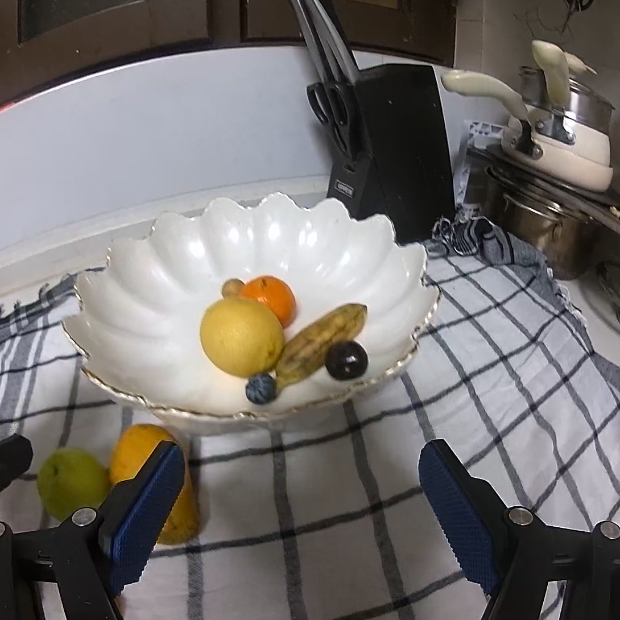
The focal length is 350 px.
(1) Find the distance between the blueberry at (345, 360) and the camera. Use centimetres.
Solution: 23.0 centimetres
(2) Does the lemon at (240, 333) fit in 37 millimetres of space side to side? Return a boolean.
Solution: false
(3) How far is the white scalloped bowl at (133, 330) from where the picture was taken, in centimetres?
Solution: 27.5 centimetres
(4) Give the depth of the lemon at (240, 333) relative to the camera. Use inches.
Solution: 8.6 inches
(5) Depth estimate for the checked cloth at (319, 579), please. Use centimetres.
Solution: 15.8 centimetres
